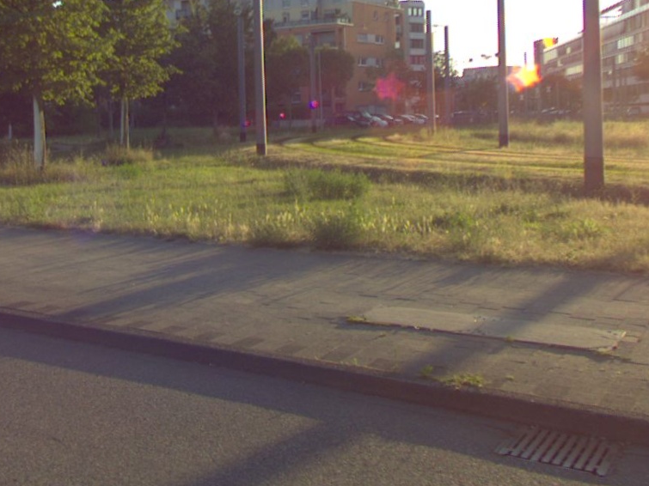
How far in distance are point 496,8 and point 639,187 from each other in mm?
16845

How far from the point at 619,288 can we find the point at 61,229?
22.0ft

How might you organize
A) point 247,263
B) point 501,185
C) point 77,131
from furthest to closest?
1. point 77,131
2. point 501,185
3. point 247,263

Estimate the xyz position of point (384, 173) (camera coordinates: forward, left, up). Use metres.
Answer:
(21.94, -1.42, 1.69)

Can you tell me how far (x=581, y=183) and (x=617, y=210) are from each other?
351cm

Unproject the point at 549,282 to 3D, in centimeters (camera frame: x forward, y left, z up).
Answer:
(753, -177, -29)

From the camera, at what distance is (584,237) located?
10.4 m

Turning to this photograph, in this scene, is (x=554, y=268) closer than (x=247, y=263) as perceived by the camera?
Yes

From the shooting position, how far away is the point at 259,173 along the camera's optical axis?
77.1ft

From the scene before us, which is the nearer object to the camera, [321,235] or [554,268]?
[554,268]

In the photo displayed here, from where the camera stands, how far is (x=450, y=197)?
15463 mm

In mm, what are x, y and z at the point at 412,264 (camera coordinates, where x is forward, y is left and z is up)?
(8354, -774, -171)

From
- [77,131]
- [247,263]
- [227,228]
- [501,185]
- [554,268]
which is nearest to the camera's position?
[554,268]

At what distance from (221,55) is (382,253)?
1659 inches

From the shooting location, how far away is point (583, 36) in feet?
54.7

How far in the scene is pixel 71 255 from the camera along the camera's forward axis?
9.09 metres

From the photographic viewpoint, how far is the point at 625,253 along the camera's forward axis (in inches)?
342

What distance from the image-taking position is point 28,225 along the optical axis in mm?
11136

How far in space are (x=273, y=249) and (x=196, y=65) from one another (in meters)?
34.1

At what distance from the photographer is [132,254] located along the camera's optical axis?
29.5 ft

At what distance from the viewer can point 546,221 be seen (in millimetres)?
12435

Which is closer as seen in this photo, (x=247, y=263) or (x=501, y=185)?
(x=247, y=263)

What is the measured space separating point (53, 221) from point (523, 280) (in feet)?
21.0
